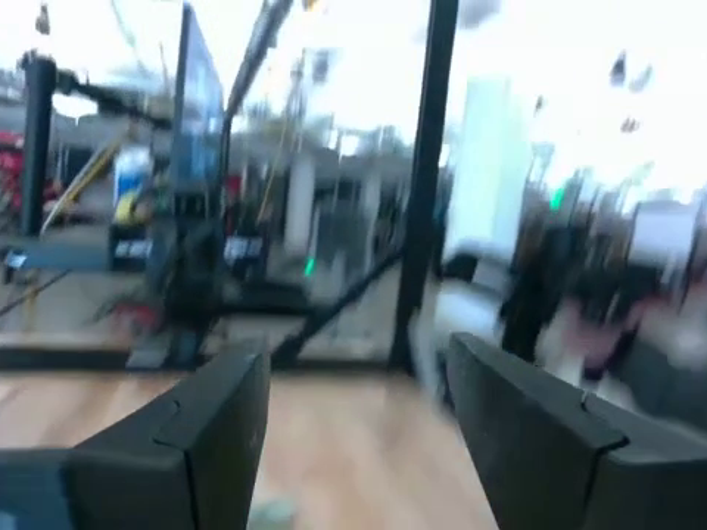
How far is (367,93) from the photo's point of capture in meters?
2.52

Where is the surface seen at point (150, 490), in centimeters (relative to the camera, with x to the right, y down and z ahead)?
(-2.0, 2.2, 4.5)

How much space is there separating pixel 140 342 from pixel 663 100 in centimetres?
289.2

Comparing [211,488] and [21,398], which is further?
[21,398]

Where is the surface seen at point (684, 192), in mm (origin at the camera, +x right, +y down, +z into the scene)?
(1682, -372, 2551)

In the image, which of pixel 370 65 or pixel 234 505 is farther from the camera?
pixel 370 65

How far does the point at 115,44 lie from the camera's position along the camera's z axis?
256.6 cm

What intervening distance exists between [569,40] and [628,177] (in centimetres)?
77.4

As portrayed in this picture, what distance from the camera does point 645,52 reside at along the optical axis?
254.7 cm

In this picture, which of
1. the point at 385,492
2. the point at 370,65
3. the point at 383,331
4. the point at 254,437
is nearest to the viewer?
the point at 254,437

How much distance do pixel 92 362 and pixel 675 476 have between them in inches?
24.02

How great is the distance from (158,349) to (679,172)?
2809 mm

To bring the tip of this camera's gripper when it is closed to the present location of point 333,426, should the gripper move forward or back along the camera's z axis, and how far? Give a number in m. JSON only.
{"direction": "forward", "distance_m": 0.375}

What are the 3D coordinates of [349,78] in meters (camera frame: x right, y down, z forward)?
(-0.024, -0.971, 2.496)

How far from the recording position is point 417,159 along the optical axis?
2.425ft

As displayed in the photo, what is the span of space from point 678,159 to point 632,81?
18.86 inches

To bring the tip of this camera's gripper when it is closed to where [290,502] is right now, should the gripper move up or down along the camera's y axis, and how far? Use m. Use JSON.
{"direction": "down", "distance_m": 0.164}

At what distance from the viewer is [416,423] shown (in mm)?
516

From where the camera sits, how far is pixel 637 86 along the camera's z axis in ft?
8.46

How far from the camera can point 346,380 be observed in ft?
1.95

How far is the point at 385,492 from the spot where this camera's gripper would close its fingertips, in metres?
0.33

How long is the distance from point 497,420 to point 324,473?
36.0cm

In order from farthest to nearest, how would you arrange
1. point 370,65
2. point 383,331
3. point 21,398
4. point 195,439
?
point 370,65
point 383,331
point 21,398
point 195,439

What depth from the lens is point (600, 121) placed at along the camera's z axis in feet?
8.61

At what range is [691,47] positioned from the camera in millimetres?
2536

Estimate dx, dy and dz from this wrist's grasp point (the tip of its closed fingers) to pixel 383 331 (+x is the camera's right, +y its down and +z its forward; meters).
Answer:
(0.046, 0.090, 0.681)
